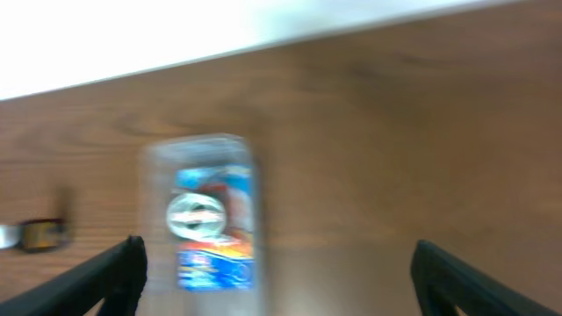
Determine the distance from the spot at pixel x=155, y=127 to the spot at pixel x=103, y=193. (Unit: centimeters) 14.3cm
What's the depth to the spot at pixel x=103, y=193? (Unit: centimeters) 48.4cm
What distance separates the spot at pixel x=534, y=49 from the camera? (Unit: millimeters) 435mm
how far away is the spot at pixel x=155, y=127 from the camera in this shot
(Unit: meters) 0.499m
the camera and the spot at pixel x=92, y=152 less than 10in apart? no
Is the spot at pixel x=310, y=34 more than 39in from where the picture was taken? no
